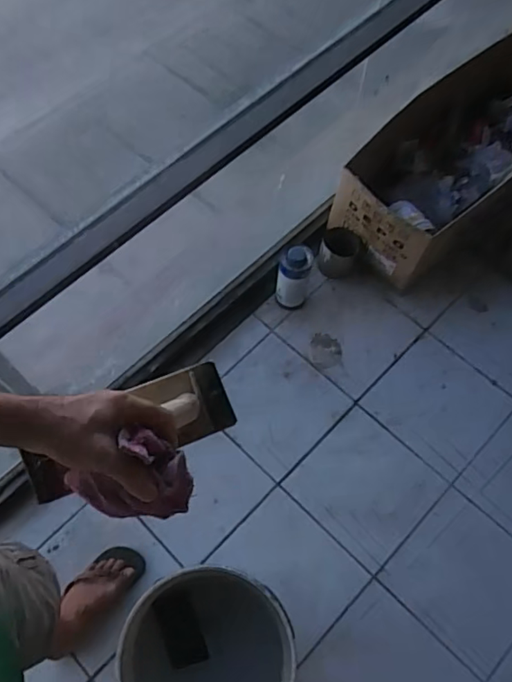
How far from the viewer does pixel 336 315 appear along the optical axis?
1.553 m

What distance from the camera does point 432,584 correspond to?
125.1 centimetres

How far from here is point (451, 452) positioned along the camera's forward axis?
4.616ft

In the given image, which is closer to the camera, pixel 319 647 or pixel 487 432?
pixel 319 647

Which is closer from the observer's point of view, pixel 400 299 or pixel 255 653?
pixel 255 653

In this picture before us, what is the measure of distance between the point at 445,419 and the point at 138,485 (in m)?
1.149

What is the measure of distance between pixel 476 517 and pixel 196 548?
679 millimetres

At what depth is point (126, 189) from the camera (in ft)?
3.133

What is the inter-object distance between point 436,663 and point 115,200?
116.7cm

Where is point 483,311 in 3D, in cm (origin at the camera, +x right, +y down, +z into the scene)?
(62.4, -7.9, 154.4)

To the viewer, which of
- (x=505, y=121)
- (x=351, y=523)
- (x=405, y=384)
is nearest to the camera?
(x=351, y=523)

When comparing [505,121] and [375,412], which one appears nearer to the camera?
[375,412]

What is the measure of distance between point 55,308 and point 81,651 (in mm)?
1475

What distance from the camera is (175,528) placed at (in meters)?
1.303

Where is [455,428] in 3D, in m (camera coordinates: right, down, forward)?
(0.516, 0.229, 1.441)

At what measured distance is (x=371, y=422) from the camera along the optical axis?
4.682 ft

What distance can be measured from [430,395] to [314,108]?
993 mm

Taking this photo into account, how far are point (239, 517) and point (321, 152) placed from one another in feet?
4.044

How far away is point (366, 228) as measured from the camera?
1.485 metres

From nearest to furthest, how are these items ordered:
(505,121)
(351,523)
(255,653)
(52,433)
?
(52,433) < (255,653) < (351,523) < (505,121)

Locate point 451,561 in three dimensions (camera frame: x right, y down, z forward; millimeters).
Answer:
(452, 514, 1273)

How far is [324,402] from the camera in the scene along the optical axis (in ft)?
4.734

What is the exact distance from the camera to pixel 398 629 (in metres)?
1.211
